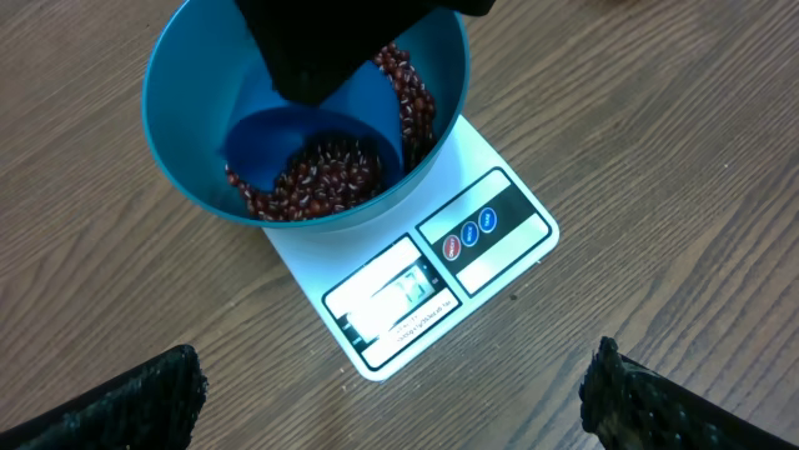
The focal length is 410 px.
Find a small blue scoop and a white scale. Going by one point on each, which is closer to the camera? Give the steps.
Small blue scoop: at (272, 124), depth: about 19.3 cm
White scale: at (397, 274), depth: about 25.2 cm
Depths: 19.3 < 25.2
Answer: small blue scoop
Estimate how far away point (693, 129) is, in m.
0.281
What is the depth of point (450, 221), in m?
0.258
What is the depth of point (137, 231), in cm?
29.7
